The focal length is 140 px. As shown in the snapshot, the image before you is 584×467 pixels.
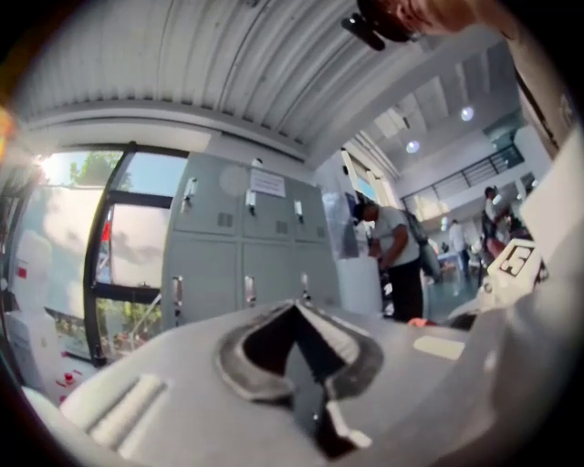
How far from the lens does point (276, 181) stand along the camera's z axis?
82.1 centimetres

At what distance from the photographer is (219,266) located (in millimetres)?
512

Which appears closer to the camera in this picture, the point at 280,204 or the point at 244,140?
the point at 280,204

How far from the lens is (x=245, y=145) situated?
1369 millimetres

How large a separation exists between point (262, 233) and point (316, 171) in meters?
1.653

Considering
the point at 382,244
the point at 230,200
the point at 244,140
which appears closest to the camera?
the point at 230,200

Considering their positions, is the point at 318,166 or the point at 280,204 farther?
the point at 318,166

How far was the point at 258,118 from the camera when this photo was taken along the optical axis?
4.338ft

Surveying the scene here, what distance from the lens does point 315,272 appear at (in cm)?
77.1

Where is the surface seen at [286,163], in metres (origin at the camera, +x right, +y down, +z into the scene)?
(-0.074, -0.882, 1.634)

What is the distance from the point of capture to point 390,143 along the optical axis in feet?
13.035

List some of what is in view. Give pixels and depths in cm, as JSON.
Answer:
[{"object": "person", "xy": [397, 254], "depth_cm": 105.3}]

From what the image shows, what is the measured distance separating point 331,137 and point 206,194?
1530 mm

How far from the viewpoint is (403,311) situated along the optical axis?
3.765 ft

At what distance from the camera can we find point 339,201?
4.291 ft

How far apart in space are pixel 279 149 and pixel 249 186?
1196 millimetres

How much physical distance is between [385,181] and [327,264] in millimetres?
6149

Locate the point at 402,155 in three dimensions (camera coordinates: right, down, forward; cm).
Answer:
(456.3, -322.9, 435.4)
